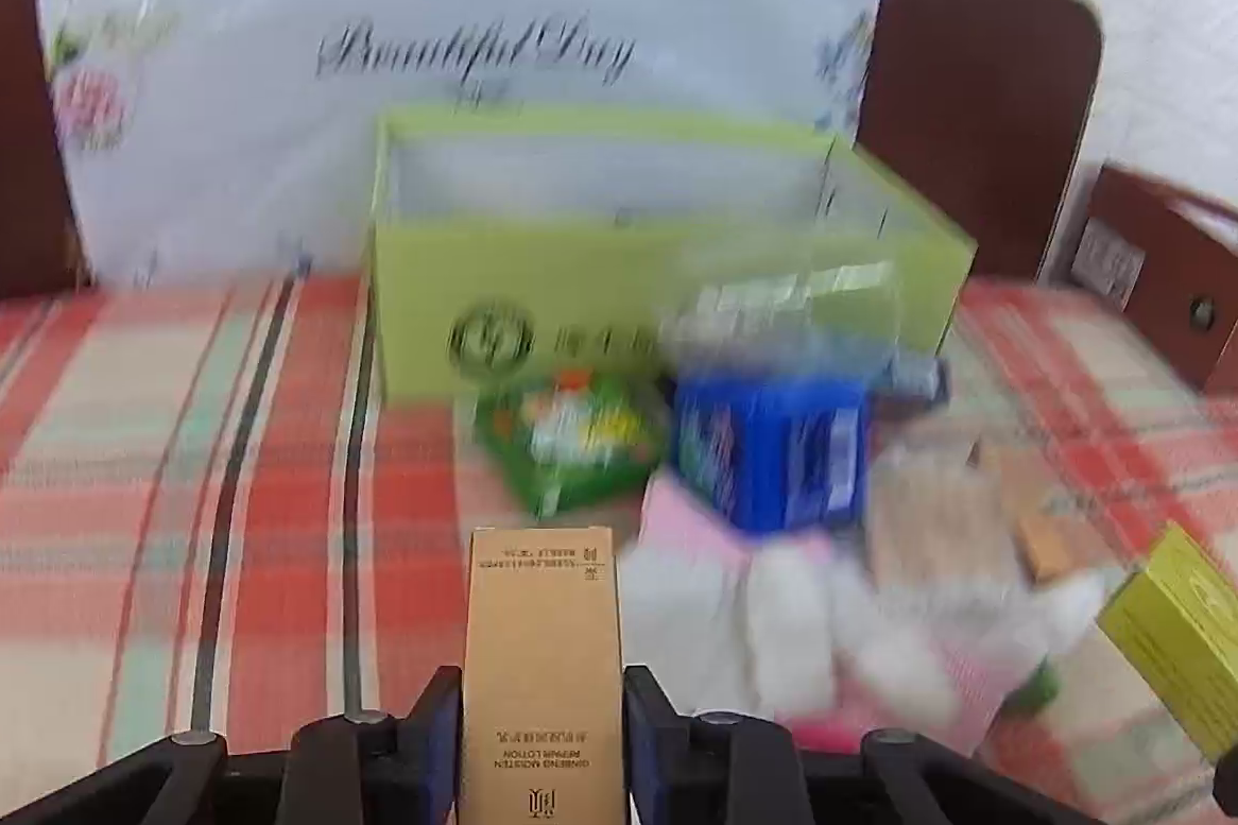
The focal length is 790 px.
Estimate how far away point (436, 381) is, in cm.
33.6
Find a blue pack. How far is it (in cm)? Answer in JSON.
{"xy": [772, 443], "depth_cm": 25.9}
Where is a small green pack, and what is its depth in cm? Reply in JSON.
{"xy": [570, 432], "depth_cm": 31.0}
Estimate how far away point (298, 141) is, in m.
0.394
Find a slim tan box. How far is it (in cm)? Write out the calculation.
Position in the image: (542, 666)
Opposite edges: (462, 714), (621, 714)
Span in the image = 621 − 462 = 159 px
Physical span ≈ 2.7 cm
Depth = focal length × physical span ÷ span in the image = 790 × 2.7 ÷ 159 = 13.4 cm
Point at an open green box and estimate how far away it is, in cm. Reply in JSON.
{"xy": [638, 274], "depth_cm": 31.2}
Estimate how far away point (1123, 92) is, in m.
0.449
